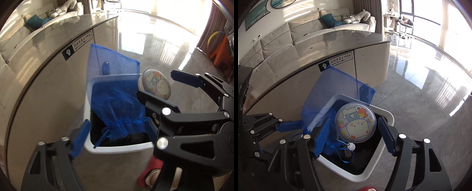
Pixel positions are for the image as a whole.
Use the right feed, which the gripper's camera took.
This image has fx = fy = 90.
1. Depth order question: does the white trash bin @ (x=390, y=117) come after the round cartoon tin @ (x=355, y=122) going away from the camera?
yes
2. i need the depth for the sofa @ (x=311, y=29)
Use mm. Digits only.
1320
3. does the spot at (x=362, y=80) sit further than 200 millimetres away from the lens
yes
4. Which object, the spot at (x=403, y=70) or the spot at (x=360, y=135), has more distance to the camera?
spot at (x=403, y=70)
5. What's the depth to the spot at (x=394, y=40) in mm? Digits only.
1806
6. Which one is more in the foreground, the spot at (x=410, y=113) or the spot at (x=388, y=38)?
spot at (x=388, y=38)
